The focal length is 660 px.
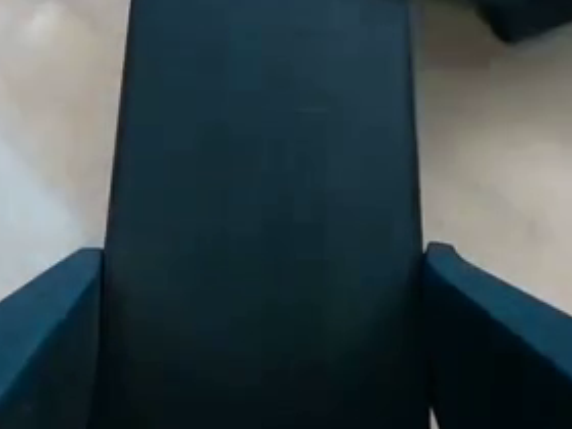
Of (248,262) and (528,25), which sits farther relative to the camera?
(528,25)

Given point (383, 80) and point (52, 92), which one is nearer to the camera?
point (383, 80)

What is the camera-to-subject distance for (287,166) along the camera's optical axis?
9.8 centimetres

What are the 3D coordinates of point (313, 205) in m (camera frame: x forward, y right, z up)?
(0.097, 0.004, 0.001)

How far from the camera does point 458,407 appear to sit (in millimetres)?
90

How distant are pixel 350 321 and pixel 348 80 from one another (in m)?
0.036

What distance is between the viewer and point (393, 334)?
9.5 centimetres

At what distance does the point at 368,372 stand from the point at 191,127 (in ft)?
0.140

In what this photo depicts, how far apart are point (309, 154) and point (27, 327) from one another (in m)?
0.048

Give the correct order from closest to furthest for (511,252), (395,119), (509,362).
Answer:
(509,362) < (395,119) < (511,252)

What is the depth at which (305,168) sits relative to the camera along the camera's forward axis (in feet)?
0.323

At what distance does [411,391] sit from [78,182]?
11.6 centimetres

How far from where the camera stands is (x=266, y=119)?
3.92 inches

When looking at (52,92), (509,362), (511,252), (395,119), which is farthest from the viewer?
(52,92)

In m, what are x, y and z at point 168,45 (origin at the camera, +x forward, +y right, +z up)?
(0.101, -0.018, 0.026)

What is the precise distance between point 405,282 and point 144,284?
0.037 meters

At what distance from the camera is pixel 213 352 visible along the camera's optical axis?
0.092 meters

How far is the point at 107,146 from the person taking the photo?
7.08 inches

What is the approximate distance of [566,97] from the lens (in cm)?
17.8

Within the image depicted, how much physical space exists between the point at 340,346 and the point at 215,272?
0.020 meters

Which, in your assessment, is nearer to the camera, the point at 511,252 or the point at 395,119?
the point at 395,119

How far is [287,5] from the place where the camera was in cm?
10.3

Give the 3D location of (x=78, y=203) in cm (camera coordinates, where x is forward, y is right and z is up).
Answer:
(17.5, -5.6, 0.3)
